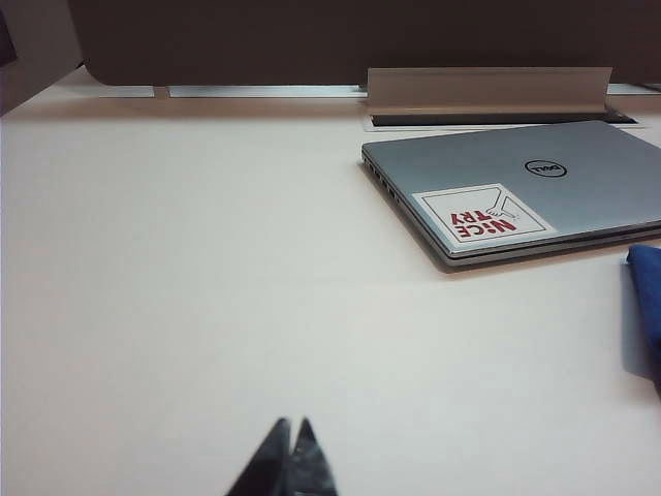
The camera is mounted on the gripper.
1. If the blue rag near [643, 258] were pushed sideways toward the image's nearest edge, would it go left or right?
right
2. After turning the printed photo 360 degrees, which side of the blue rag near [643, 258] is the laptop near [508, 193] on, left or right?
left
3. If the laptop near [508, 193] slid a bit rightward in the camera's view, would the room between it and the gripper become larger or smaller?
larger
